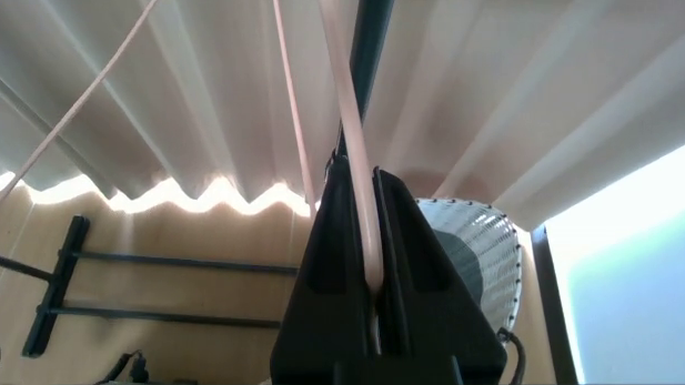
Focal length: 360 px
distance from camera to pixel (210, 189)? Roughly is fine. 105cm from the camera.
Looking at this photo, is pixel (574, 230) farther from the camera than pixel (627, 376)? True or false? True
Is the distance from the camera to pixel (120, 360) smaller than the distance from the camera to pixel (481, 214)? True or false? False
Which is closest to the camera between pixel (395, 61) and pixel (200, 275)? Pretty sure it's pixel (395, 61).
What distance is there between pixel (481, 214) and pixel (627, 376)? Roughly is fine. 54cm
